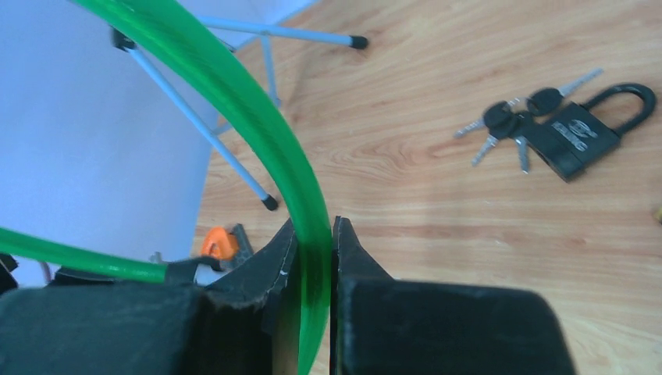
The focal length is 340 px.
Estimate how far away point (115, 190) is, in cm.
67.8
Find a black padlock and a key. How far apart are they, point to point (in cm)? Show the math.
Black padlock: at (573, 140), depth ≈ 27.5 cm
Key: at (546, 99), depth ≈ 31.5 cm
Offset across the image ≈ 4.4 cm
Depth offset = 31.5 − 27.5 = 4.0 cm
Total distance = √(offset across the image² + depth offset²) = √(4.4² + 4.0²) = 5.9 cm
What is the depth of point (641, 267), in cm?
24.9
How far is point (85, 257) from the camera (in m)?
0.199
